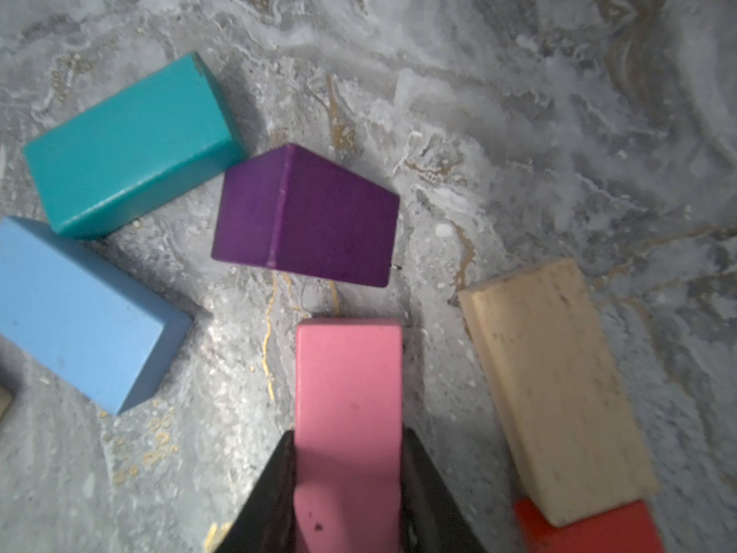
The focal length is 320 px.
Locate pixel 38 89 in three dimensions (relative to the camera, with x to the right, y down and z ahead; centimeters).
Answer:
(-11.0, -5.8, 9.7)

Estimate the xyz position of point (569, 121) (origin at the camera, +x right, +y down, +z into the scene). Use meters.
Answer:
(0.062, -0.045, 0.100)

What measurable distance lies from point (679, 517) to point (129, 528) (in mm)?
162

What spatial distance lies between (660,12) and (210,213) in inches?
5.99

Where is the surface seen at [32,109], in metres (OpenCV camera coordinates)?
(-0.112, -0.052, 0.097)

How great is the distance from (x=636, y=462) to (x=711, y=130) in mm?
94

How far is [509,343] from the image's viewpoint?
8.5 centimetres

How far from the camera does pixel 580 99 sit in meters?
0.100

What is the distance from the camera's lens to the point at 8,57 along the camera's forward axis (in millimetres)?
97

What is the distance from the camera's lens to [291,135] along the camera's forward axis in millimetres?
98

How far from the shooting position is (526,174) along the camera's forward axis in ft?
0.326

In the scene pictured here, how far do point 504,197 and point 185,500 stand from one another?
0.425 feet

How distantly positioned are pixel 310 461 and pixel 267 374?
0.026 metres

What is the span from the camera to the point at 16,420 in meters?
0.094

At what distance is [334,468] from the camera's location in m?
0.085

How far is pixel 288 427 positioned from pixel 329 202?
6.3 centimetres

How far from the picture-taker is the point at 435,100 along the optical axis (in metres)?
0.099

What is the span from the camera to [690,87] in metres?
0.101
